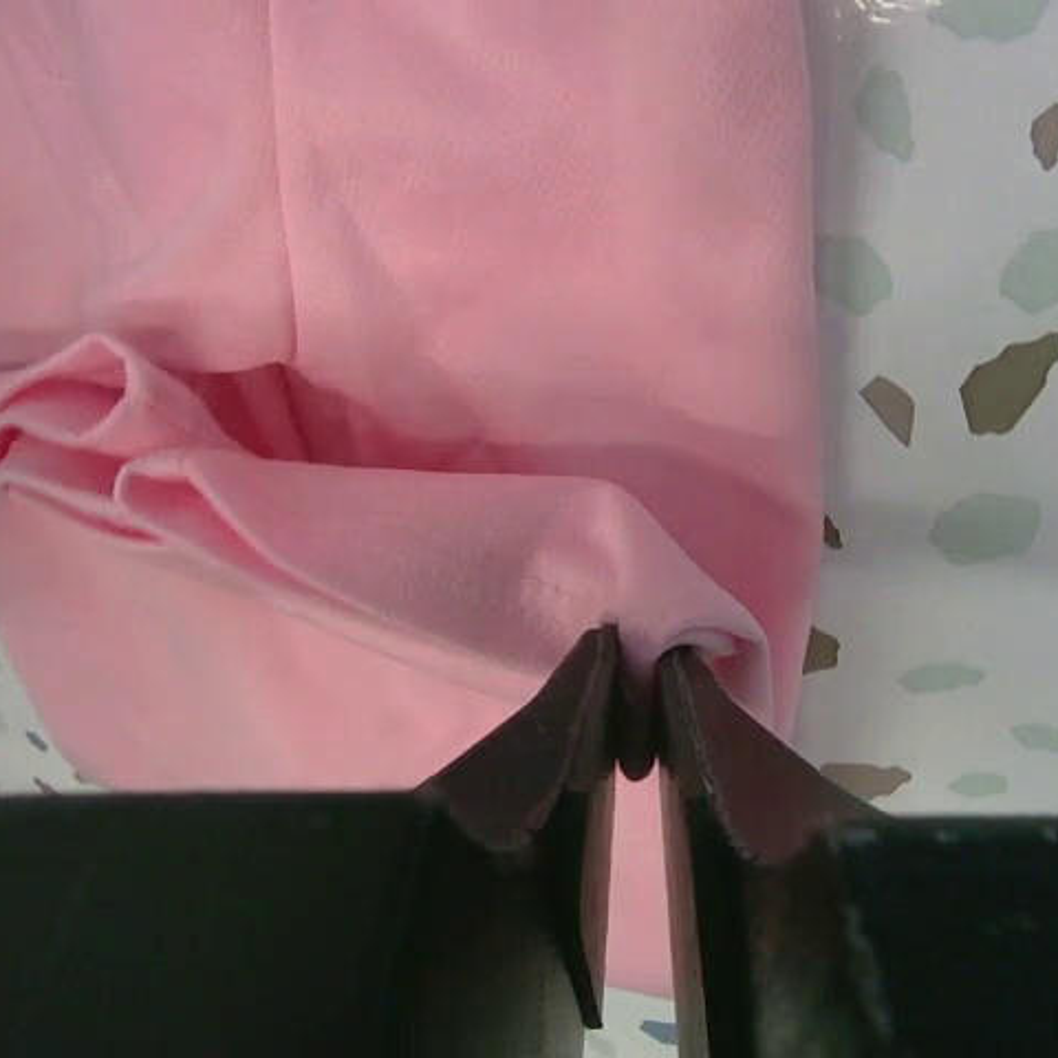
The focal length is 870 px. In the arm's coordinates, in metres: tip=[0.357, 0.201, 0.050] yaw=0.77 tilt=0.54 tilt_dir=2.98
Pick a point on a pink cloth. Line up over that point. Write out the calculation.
Pink cloth: pixel (373, 331)
Going straight down, the gripper lands at: (635, 646)
Offset right in the image ≈ -0.060 m
Offset up in the image ≈ 0.046 m
Image right, in the arm's axes = (cos(yaw), sin(yaw)) = (cos(0.77), sin(0.77)) = (0.718, 0.696)
Image up, in the arm's axes = (-sin(yaw), cos(yaw)) = (-0.696, 0.718)
Move = offset right × image right + offset up × image up = -0.060 × (0.718, 0.696) + 0.046 × (-0.696, 0.718) = (-0.075, -0.009) m
Goal = tip + move = (0.357, 0.201) + (-0.075, -0.009) = (0.282, 0.192) m
Distance to move = √((-0.075)² + (-0.009)²) = 0.076 m
Lined up before moving (within 0.02 m)? 0.076 ≥ 0.02, so no
